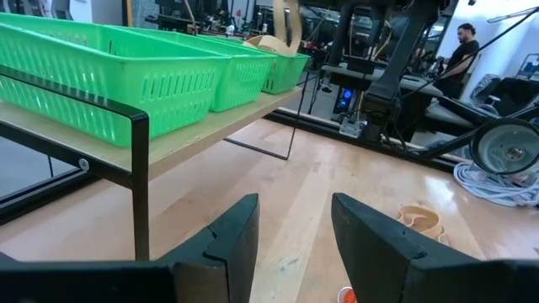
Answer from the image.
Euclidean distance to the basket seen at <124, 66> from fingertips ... 11 cm
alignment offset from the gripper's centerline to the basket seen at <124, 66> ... 8 cm left; 5 cm up
